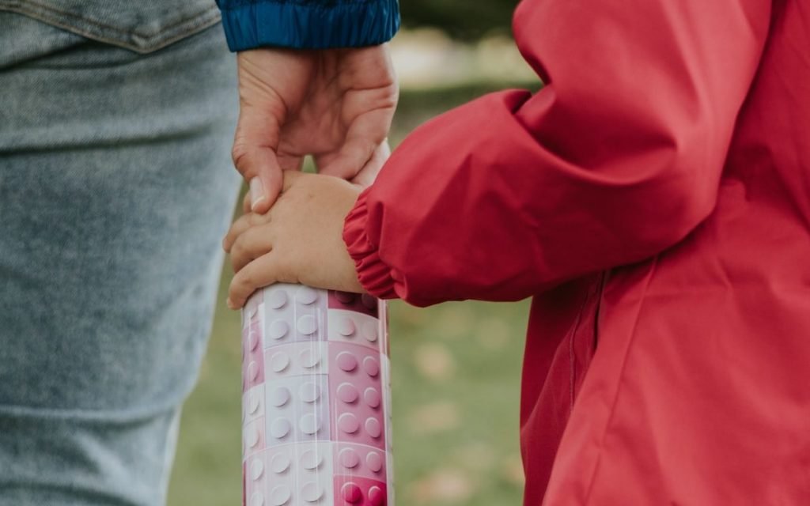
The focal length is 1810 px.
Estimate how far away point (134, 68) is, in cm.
105.4
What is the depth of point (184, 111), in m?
1.081
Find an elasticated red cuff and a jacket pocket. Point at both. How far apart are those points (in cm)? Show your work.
Elasticated red cuff: at (367, 253), depth ≈ 92.4 cm
Jacket pocket: at (585, 334), depth ≈ 88.0 cm
Gap across the image ≈ 11.4 cm
Depth gap = 92.4 − 88.0 = 4.4 cm
Distance = √(gap across the image² + depth gap²) = √(11.4² + 4.4²) = 12.2 cm
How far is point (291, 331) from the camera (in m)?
0.962
